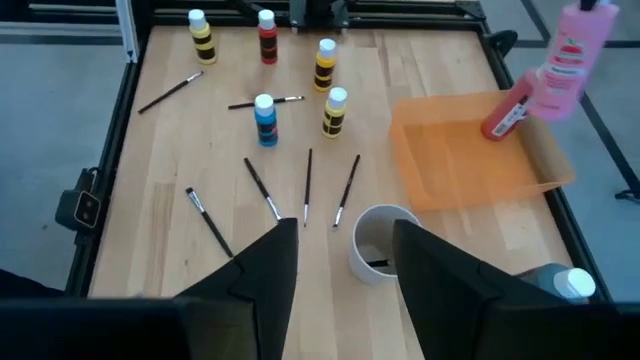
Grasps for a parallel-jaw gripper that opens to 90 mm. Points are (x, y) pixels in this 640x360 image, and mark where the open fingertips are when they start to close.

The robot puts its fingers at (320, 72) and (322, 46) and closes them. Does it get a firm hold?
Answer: Yes

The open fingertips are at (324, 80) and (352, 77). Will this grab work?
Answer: No

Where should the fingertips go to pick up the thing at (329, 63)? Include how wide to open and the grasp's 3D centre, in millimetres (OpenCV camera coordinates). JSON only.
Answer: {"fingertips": [[306, 65], [344, 54]], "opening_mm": 75, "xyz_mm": [13, -208, 570]}

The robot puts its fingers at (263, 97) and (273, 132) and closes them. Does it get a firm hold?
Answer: Yes

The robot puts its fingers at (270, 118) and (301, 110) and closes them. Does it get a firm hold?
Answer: No

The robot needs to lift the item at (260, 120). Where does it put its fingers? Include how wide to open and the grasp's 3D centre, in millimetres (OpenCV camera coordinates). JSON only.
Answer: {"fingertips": [[240, 114], [291, 115]], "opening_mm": 79, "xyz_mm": [-82, -98, 506]}

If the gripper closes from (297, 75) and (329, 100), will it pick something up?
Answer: No

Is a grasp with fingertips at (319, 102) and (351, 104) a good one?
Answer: Yes

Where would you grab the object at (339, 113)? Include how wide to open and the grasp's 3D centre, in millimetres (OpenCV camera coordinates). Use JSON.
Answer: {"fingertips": [[319, 105], [350, 110]], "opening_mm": 51, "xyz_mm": [27, -113, 522]}

